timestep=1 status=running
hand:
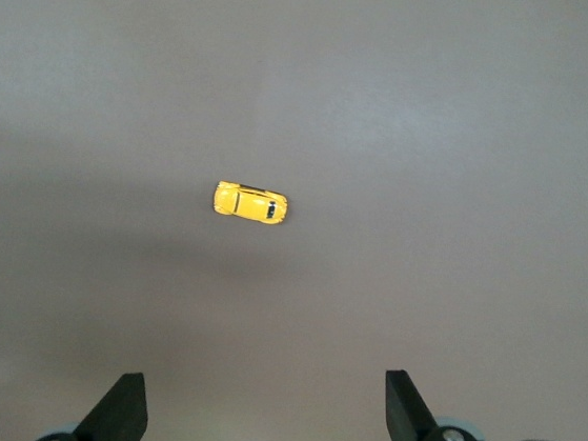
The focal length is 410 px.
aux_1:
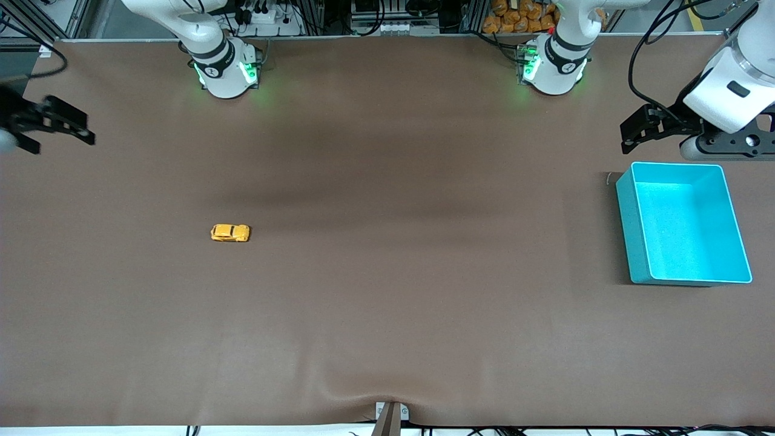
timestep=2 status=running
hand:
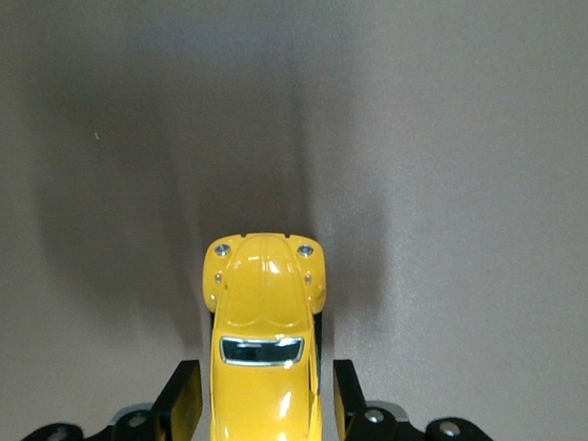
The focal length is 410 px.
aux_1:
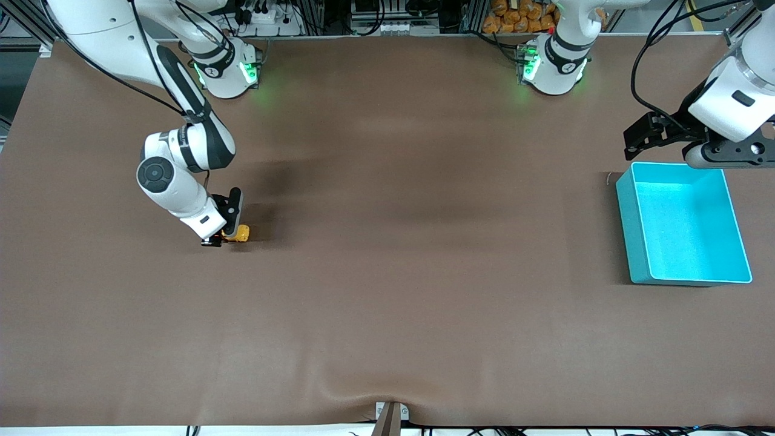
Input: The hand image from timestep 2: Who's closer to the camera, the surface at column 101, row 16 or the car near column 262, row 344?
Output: Of the two, the surface at column 101, row 16 and the car near column 262, row 344, the one nearest the camera is the car near column 262, row 344.
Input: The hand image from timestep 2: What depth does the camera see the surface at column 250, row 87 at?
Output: From the look of it, the surface at column 250, row 87 is 0.164 m from the camera.
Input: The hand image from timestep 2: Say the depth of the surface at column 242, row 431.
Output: Seen from the camera, the surface at column 242, row 431 lies at a depth of 0.123 m.
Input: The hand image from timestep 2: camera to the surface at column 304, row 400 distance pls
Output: The surface at column 304, row 400 has a depth from the camera of 0.125 m.
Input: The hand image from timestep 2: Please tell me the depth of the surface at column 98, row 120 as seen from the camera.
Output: The surface at column 98, row 120 lies at roughly 0.165 m from the camera.
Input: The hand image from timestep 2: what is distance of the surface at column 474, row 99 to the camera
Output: The image puts the surface at column 474, row 99 at a depth of 0.165 m.
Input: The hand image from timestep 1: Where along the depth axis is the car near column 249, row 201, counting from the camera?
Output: The camera sees the car near column 249, row 201 at a depth of 0.574 m.
